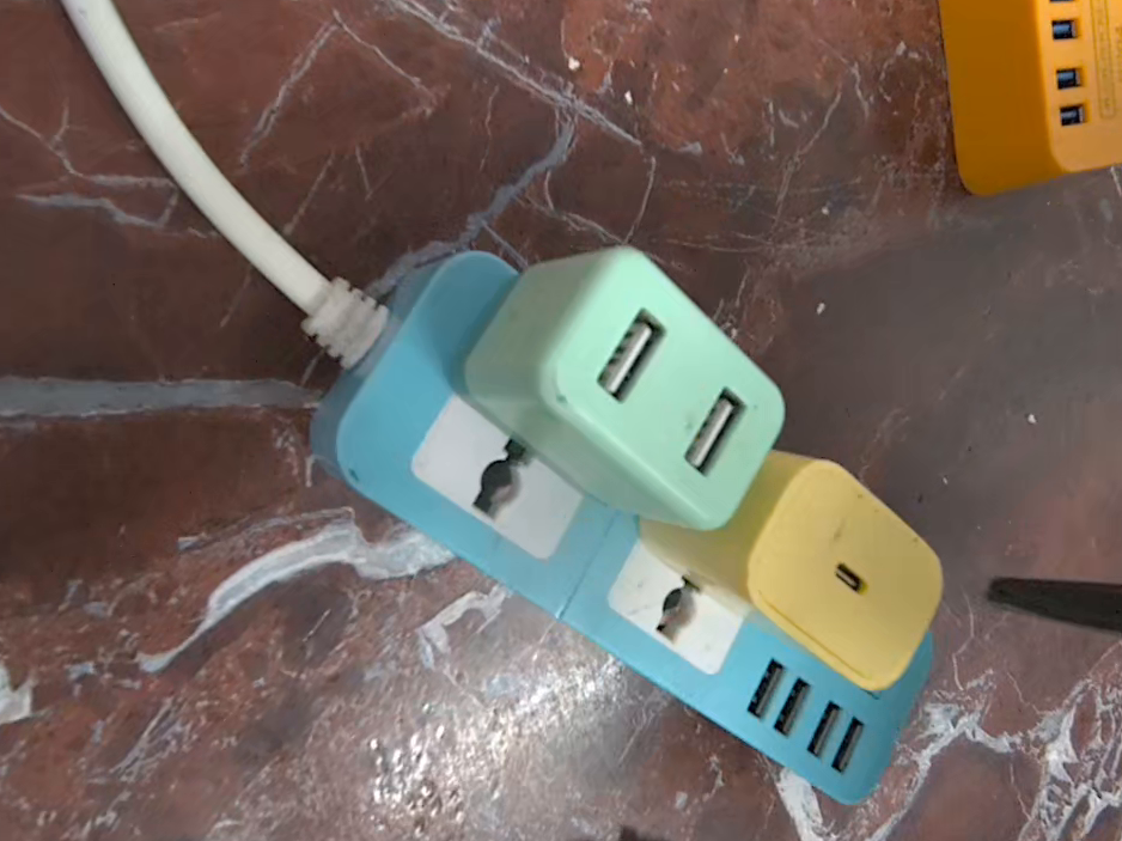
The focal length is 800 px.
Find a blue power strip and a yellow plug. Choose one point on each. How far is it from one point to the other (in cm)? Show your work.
Blue power strip: pixel (403, 434), depth ≈ 14.6 cm
Yellow plug: pixel (818, 559), depth ≈ 13.7 cm
Difference in the image plane ≈ 7.6 cm
Depth difference = 14.6 - 13.7 = 0.9 cm
Total distance = √(difference in the image plane² + depth difference²) = √(7.6² + 0.9²) = 7.7 cm
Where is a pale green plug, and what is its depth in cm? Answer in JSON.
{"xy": [603, 369], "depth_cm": 11.3}
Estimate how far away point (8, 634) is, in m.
0.14
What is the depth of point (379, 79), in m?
0.17
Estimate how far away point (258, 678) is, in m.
0.17
